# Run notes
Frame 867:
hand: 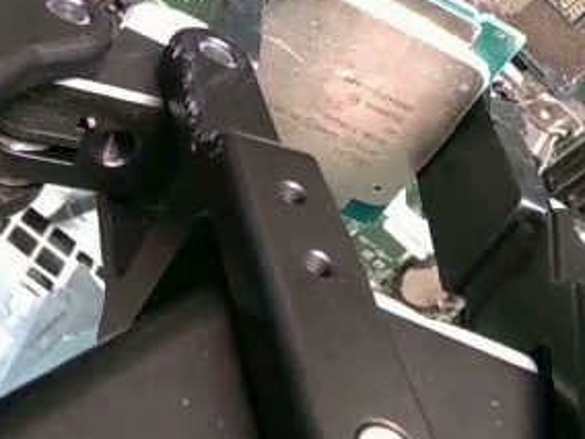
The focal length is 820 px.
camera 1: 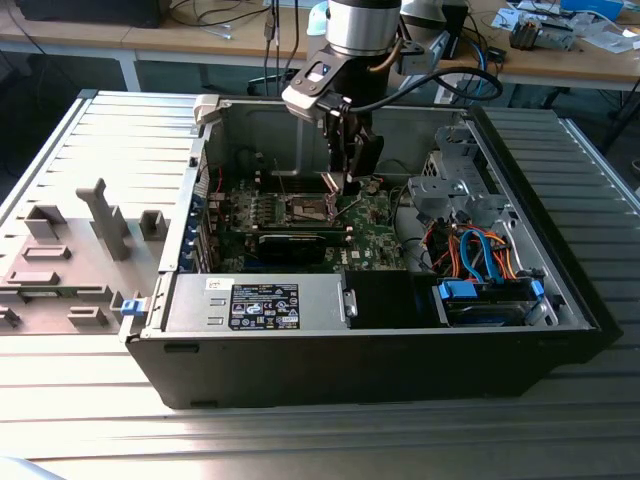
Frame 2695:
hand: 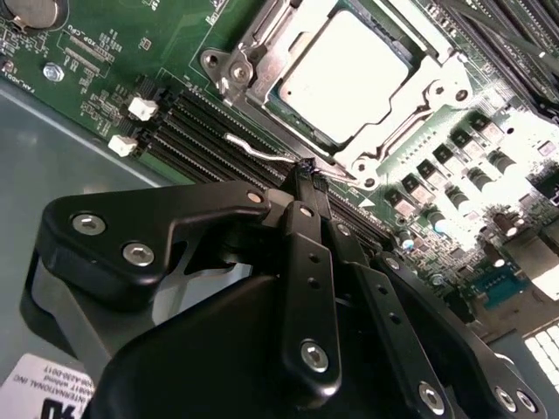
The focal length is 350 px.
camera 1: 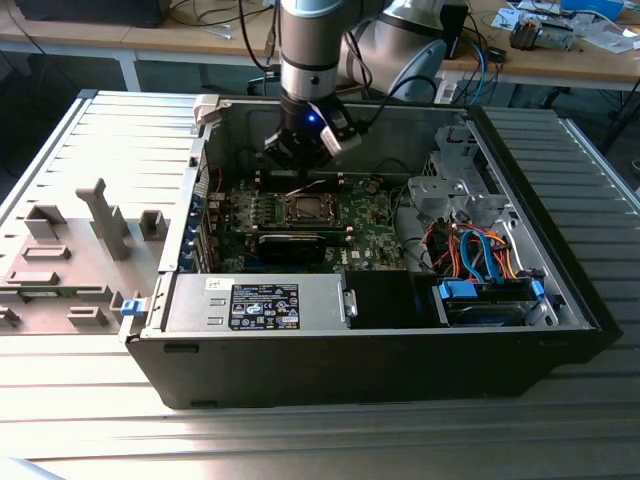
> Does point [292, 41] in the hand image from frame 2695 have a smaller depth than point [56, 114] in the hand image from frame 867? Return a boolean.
false
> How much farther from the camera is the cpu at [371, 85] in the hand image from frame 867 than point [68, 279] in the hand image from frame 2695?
7.4cm
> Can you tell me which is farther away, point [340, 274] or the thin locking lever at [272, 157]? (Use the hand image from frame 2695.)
the thin locking lever at [272, 157]
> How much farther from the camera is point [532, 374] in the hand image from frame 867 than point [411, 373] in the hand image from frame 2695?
2.8cm
